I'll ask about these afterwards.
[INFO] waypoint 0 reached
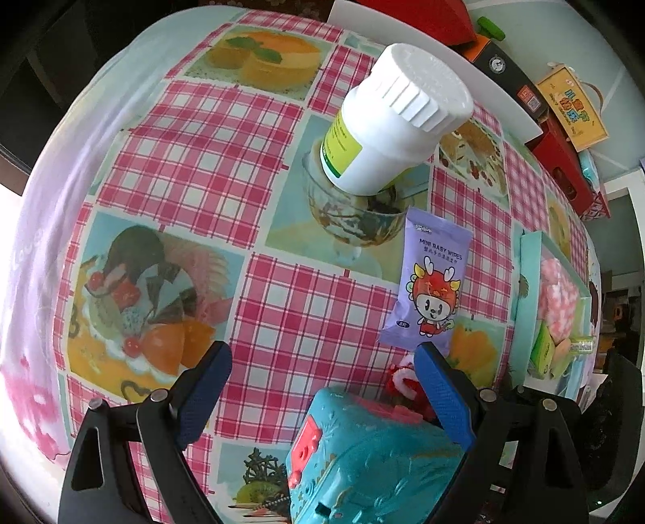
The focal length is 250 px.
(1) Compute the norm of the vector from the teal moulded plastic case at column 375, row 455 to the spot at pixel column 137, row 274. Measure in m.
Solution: about 0.155 m
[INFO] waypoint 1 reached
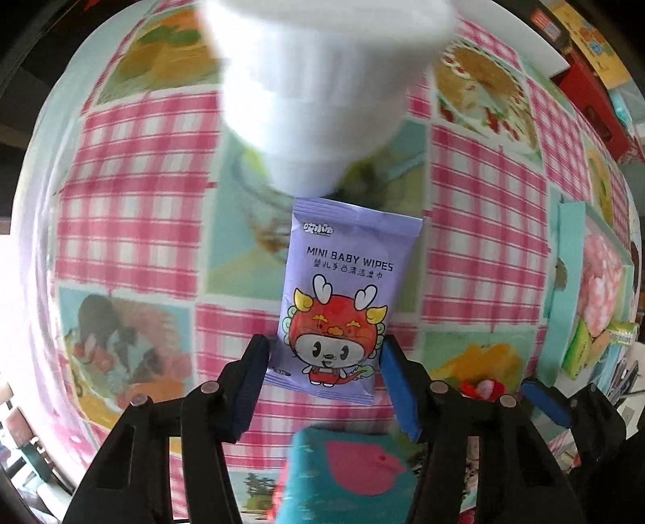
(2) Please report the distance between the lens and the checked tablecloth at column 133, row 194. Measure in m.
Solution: about 0.094 m
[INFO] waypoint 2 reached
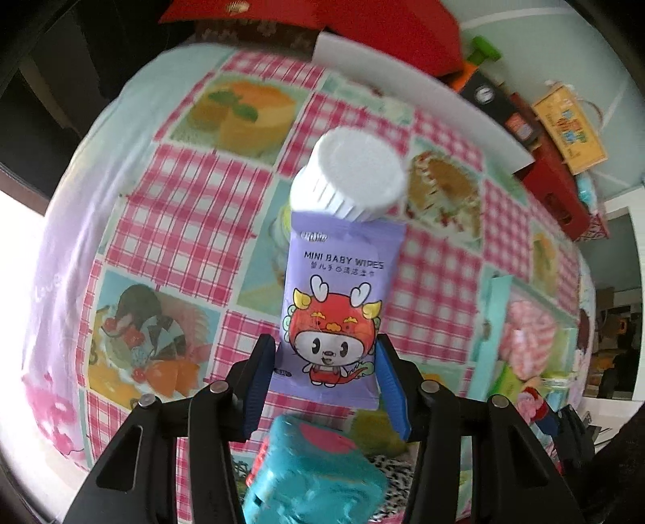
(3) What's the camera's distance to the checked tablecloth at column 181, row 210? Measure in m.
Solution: about 0.178 m
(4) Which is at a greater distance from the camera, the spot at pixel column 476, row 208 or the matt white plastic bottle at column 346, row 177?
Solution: the spot at pixel column 476, row 208
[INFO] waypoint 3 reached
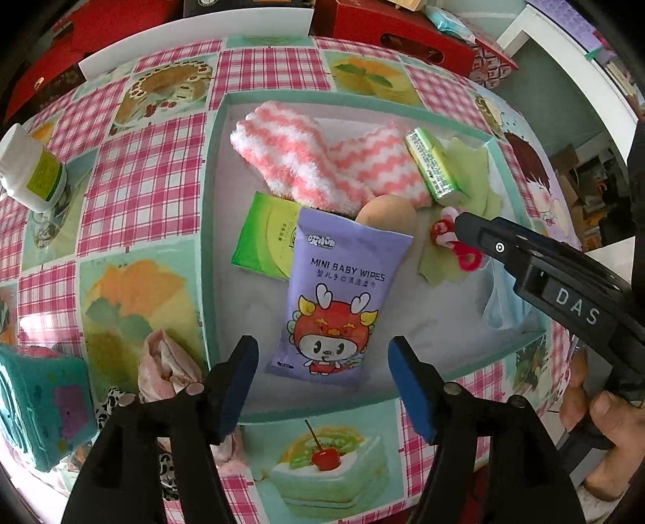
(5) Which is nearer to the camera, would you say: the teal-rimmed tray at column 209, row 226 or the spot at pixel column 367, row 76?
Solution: the teal-rimmed tray at column 209, row 226
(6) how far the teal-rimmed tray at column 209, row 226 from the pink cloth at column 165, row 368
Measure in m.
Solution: about 0.089 m
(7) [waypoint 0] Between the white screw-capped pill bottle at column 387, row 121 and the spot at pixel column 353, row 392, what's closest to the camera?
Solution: the white screw-capped pill bottle at column 387, row 121
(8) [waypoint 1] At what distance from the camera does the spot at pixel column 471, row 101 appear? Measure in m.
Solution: about 0.104 m
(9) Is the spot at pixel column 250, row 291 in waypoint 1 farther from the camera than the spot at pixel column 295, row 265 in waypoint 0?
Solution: no
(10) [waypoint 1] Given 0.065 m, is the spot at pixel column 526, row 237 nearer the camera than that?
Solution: no
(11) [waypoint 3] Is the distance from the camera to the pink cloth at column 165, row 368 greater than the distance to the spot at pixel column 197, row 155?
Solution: no
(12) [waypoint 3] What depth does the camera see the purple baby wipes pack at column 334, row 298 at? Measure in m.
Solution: about 0.128 m
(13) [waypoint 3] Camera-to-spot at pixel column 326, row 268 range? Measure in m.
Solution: about 0.125 m
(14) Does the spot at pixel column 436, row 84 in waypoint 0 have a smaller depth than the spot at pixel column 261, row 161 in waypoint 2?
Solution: yes
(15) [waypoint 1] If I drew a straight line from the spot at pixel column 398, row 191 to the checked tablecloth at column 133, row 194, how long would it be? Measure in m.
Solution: about 0.133 m
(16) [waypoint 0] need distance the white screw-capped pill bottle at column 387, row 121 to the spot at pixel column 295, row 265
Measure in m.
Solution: about 0.098 m
